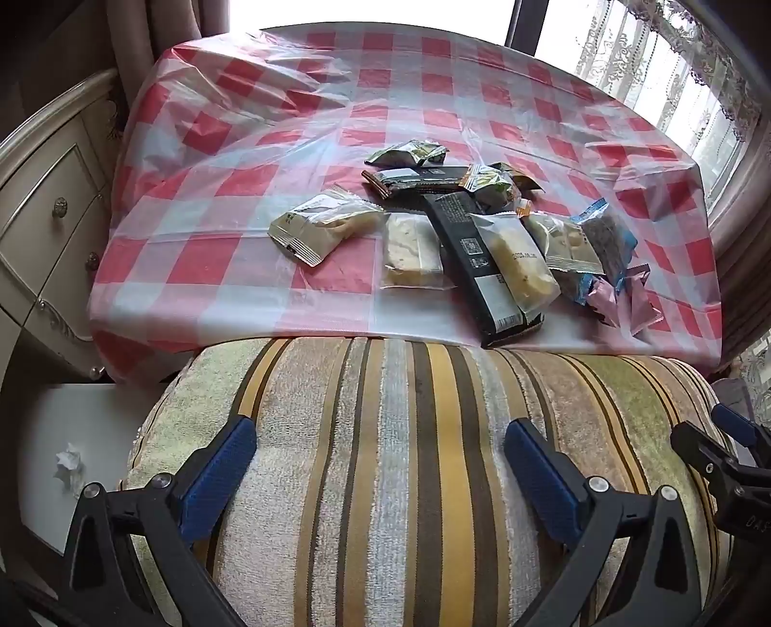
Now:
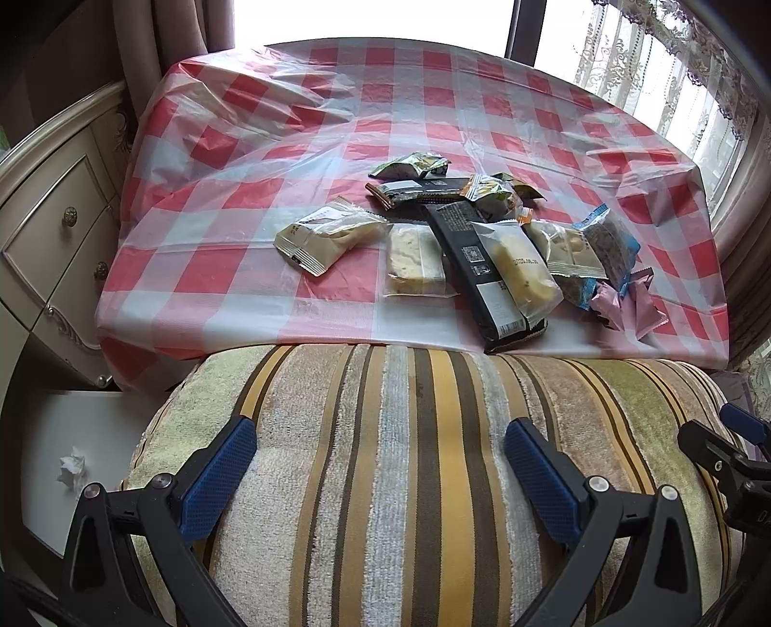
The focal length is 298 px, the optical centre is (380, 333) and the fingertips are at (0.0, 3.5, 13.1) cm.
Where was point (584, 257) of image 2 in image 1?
[582, 252]
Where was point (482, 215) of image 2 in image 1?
[481, 206]
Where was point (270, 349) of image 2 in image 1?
[266, 343]
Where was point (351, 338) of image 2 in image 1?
[347, 331]
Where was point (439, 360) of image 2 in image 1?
[438, 355]
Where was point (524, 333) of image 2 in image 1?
[521, 327]
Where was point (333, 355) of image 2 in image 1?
[331, 350]
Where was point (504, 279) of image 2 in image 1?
[502, 273]
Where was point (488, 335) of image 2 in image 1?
[486, 329]
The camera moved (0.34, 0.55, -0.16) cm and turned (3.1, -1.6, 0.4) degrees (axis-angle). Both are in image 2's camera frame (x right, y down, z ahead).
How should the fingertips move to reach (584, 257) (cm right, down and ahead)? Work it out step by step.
Match in image 1: (582, 252)
Lens distortion: too large to triangulate
Estimated depth ≈ 19.6 cm
Right of the camera ≈ 16.7 cm
Down from the camera ≈ -6.2 cm
Offset = (right, down, depth) − fingertips = (16.7, -6.2, 19.6) − (0.0, 3.5, 13.1) = (16.7, -9.7, 6.5) cm
Is that point where the fingertips would close? no
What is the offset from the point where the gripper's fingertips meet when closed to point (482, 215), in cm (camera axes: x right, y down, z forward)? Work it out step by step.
Match in image 1: (481, 206)
Lens distortion: too large to triangulate
Estimated depth ≈ 22.4 cm
Right of the camera ≈ 8.5 cm
Down from the camera ≈ -9.8 cm
Offset = (right, down, depth) − fingertips = (8.5, -9.8, 22.4) − (0.0, 3.5, 13.1) = (8.5, -13.3, 9.3) cm
Is that point where the fingertips would close? no
